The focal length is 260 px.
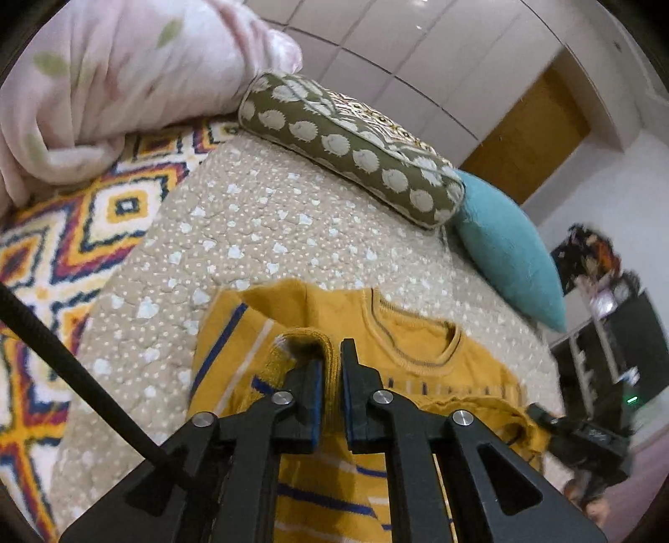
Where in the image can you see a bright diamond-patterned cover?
[63,234]

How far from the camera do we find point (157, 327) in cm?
15.0

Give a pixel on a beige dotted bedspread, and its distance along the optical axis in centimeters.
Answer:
[251, 234], 24.7 centimeters

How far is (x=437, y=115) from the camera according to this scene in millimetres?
1511

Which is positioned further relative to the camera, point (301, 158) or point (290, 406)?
point (301, 158)

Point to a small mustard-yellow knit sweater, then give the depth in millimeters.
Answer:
(422,346), 264 millimeters

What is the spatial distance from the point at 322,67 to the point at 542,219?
270.8cm

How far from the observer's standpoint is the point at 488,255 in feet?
1.31

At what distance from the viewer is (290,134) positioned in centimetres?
34.1

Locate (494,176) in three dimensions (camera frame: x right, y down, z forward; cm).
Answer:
(181.5, -117.4, 231.3)

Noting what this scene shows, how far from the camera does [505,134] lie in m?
1.93

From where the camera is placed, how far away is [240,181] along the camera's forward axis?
11.22 inches

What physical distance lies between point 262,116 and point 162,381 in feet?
1.20

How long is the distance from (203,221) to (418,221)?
1.101 ft

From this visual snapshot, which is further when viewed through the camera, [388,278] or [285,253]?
[388,278]

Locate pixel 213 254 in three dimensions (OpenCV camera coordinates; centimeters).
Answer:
(-10.6, -2.3, 21.1)

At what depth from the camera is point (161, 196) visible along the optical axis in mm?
220

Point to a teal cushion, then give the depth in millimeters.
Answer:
(510,250), 382 millimeters

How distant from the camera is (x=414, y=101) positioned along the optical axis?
4.811 feet

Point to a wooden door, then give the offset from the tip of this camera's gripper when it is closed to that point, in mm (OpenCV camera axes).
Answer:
(530,138), offset (2156, -1580, 1722)

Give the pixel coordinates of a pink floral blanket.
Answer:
[116,79]

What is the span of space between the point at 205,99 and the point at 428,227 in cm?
41.4

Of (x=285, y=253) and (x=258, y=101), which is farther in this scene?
(x=258, y=101)
